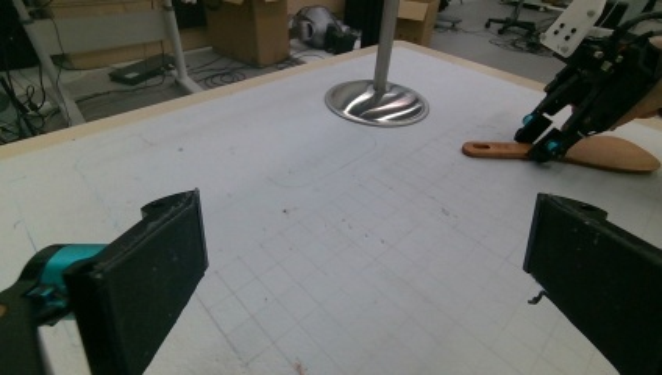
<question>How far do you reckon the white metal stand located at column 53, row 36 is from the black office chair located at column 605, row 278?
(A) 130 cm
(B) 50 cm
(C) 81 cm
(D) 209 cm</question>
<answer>(D)</answer>
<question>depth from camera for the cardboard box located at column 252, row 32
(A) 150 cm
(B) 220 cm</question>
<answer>(B)</answer>
